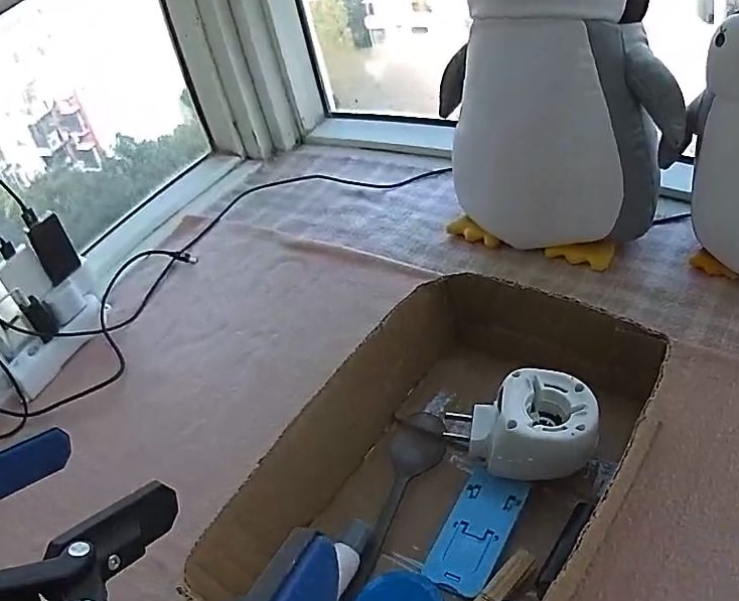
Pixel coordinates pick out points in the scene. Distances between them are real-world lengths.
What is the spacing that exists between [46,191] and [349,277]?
1.294 ft

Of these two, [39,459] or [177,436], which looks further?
[177,436]

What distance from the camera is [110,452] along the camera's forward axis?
1.562ft

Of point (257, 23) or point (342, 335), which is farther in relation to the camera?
point (257, 23)

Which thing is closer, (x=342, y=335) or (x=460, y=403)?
(x=460, y=403)

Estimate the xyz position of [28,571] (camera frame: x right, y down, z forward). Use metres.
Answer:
(-0.100, 0.068, 0.143)

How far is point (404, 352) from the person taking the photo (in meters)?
0.411

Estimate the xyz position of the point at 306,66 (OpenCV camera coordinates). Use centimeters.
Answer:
(-9.3, -29.5, 75.7)

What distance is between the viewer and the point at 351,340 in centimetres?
48.7

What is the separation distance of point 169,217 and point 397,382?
456 mm

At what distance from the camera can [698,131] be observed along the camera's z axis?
40.0 cm

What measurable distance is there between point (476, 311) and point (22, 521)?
414 mm

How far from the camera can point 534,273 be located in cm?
49.1

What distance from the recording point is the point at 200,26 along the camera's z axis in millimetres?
701

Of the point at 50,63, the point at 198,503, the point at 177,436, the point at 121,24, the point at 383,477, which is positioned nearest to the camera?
the point at 383,477

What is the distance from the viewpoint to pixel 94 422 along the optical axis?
51.2 centimetres

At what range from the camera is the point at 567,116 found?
426 mm

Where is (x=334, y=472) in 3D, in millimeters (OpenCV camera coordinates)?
(-24, 105, 378)

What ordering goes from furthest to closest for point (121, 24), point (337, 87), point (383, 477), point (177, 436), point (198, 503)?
point (337, 87)
point (121, 24)
point (177, 436)
point (198, 503)
point (383, 477)

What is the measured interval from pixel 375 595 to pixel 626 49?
395 millimetres

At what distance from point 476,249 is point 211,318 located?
9.83 inches

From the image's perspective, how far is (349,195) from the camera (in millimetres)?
669

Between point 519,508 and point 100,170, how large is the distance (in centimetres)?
62.4
